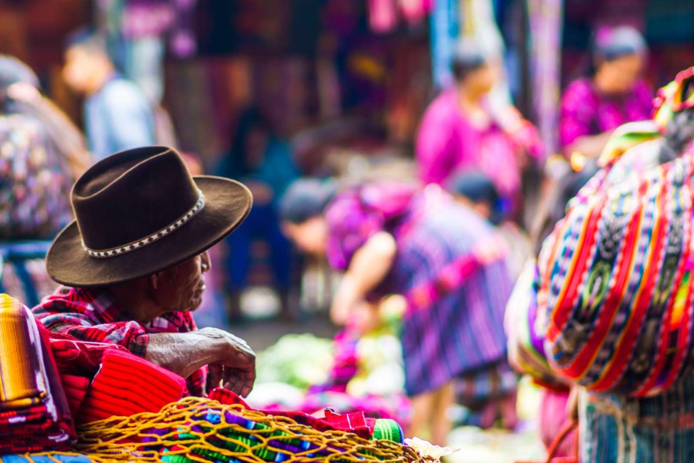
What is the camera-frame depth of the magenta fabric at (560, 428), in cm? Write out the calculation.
Edges: (548, 390), (549, 462)
Physical size across the line of sight ~ 24.7 cm
Size in the image = sqrt((549 - 548)**2 + (462 - 390)**2) = 72 px
Focal length ~ 1810 px
Distance from the camera = focal length * physical size / size in the image = 1810 * 24.7 / 72 = 620.9 cm
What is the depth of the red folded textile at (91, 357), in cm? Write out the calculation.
Edges: (47, 335), (128, 352)
Physical size across the line of sight ~ 15.1 cm
Size in the image = sqrt((128 - 47)**2 + (352 - 335)**2) = 83 px
Distance from the camera = focal length * physical size / size in the image = 1810 * 15.1 / 83 = 329.3 cm
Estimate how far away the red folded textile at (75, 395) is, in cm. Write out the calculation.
Edges: (61, 374), (74, 415)
Physical size across the line of sight ~ 7.7 cm
Size in the image = sqrt((74 - 61)**2 + (415 - 374)**2) = 43 px
Distance from the camera = focal length * physical size / size in the image = 1810 * 7.7 / 43 = 324.1 cm
